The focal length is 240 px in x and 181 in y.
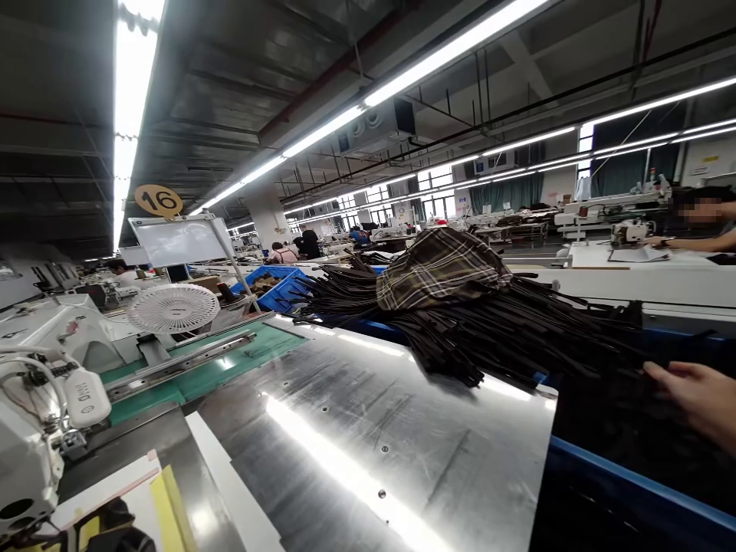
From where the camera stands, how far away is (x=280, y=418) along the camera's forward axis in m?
0.385

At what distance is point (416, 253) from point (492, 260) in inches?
8.56

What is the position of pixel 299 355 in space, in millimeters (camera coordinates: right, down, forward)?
(-170, 260, 587)

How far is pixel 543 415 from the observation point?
34.9cm

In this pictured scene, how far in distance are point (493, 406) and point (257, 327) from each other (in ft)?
2.399

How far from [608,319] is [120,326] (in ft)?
4.764

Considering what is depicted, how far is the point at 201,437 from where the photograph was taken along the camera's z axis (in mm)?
363

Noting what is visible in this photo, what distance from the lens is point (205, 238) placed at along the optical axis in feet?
3.043

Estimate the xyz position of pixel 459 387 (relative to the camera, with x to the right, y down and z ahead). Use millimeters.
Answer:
(154, 252, 422)

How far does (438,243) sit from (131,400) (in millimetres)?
917

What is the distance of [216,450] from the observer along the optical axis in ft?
1.103

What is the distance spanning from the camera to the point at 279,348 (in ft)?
2.119

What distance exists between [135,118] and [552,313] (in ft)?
8.687

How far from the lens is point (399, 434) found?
13.25 inches

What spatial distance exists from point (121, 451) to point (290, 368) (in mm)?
289

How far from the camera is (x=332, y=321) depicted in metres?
0.855

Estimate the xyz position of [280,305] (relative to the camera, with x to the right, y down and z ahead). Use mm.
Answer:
(-506, 224, 1367)

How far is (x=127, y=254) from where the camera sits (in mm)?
2323
